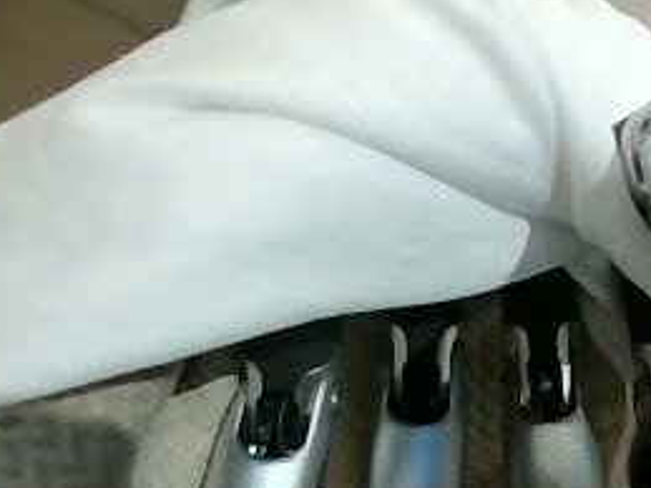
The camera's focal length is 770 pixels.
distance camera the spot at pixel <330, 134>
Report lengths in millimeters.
The camera is 95 mm from the spot at pixel <330, 134>.
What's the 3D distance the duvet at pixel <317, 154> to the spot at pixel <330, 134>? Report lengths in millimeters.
I get 3 mm.
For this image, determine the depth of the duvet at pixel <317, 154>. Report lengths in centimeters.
Looks like 9.4 cm.
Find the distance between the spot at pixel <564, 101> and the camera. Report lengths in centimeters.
It's about 9.5 cm away.
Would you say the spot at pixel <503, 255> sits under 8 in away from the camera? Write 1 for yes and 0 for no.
1
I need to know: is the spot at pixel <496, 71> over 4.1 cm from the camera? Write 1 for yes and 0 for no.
1
